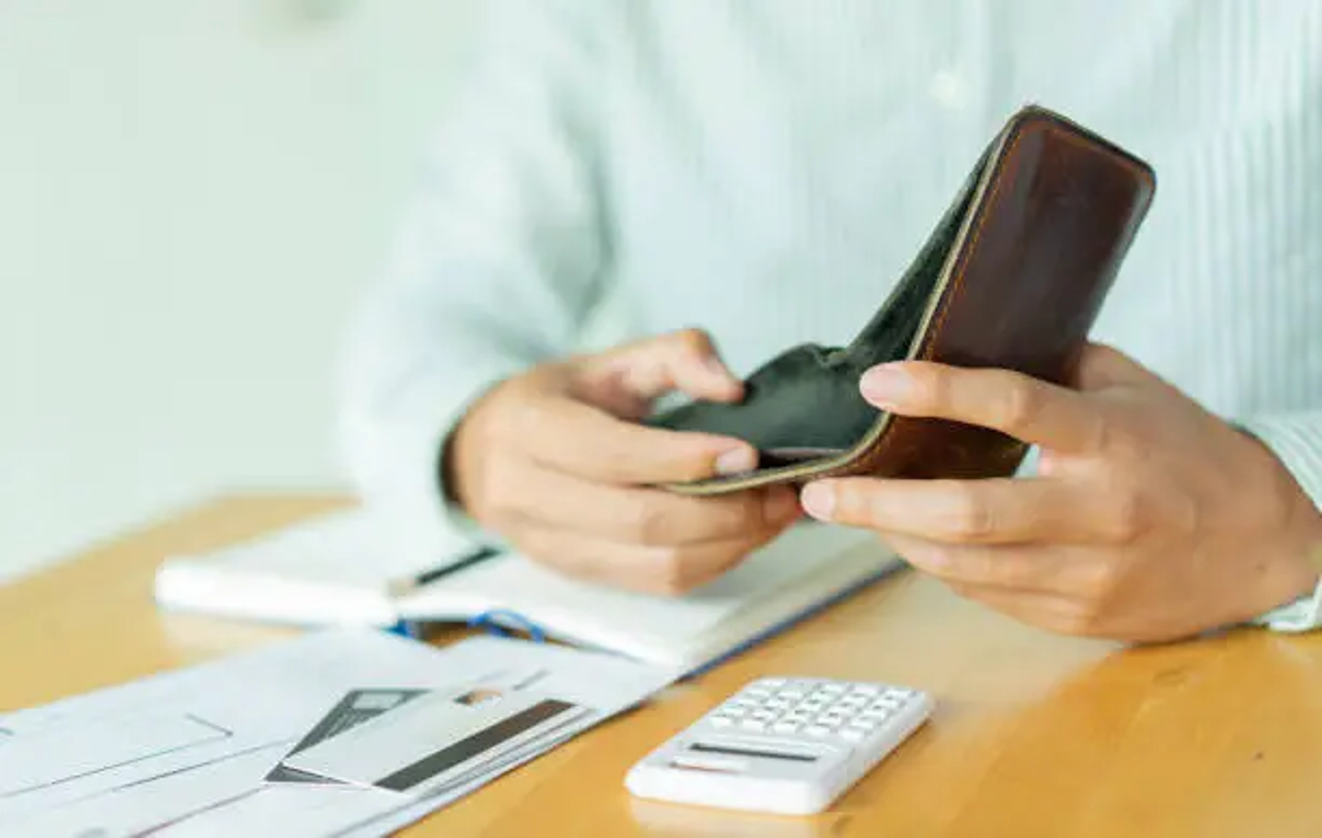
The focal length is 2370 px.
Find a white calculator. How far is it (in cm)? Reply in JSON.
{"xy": [783, 746], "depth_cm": 68.4}
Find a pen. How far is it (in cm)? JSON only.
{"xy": [456, 564], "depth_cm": 88.8}
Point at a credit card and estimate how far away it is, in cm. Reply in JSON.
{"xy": [340, 724], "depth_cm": 73.3}
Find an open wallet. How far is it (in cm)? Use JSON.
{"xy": [953, 314], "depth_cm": 70.5}
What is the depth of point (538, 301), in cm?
107.0
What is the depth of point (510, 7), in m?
1.10
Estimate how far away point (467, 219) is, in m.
1.06
